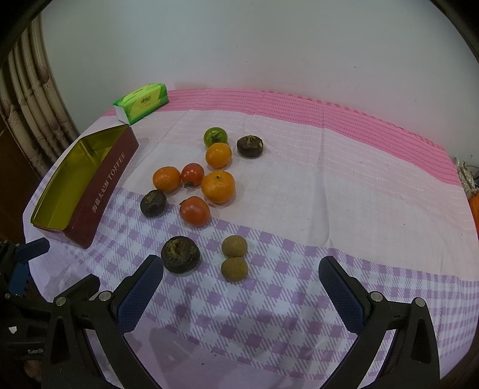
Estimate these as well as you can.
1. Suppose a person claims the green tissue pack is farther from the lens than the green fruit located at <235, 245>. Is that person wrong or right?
Right
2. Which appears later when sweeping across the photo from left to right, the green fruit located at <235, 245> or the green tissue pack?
The green fruit
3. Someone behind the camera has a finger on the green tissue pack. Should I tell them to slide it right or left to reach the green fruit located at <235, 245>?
Right
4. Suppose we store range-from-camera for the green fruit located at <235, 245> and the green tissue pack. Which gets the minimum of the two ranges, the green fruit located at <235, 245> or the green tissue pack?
The green fruit
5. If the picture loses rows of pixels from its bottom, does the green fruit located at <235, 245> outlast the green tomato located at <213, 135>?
No
